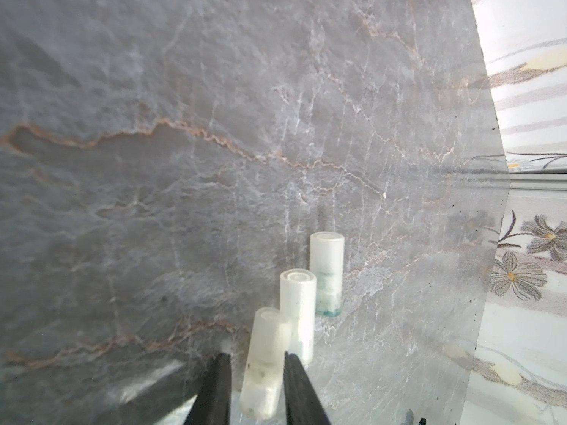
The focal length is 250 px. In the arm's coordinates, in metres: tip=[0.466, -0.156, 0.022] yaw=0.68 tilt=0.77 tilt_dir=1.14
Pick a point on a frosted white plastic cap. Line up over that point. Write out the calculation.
Frosted white plastic cap: pixel (269, 334)
Going straight down, the gripper lands at: (254, 367)
Offset right in the image ≈ 0.006 m
Offset up in the image ≈ 0.011 m
Image right, in the arm's axes = (cos(yaw), sin(yaw)) = (cos(0.68), sin(0.68)) = (0.778, 0.629)
Image up, in the arm's axes = (-sin(yaw), cos(yaw)) = (-0.629, 0.778)
Move = offset right × image right + offset up × image up = 0.006 × (0.778, 0.629) + 0.011 × (-0.629, 0.778) = (-0.002, 0.012) m
Target = tip + move = (0.466, -0.156) + (-0.002, 0.012) = (0.464, -0.144) m
Length of the move = √((-0.002)² + 0.012²) = 0.012 m
Lined up already (within 0.02 m)? 0.012 < 0.02, so yes
